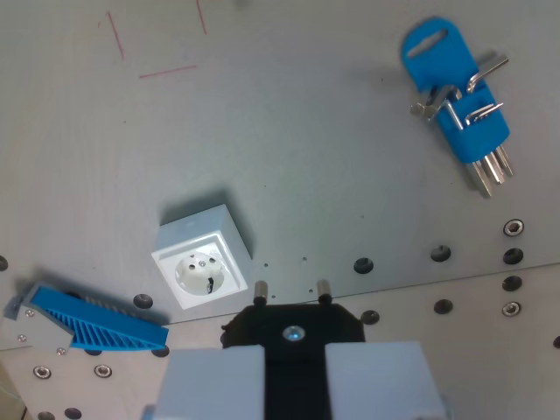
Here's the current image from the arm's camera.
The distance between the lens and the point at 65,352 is 46.3 centimetres.
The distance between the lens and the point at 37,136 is 40.4 centimetres.
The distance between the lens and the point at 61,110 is 39.3 centimetres.
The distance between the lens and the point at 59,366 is 52.1 centimetres.
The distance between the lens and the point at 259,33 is 36.7 centimetres.
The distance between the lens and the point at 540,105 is 39.9 centimetres.
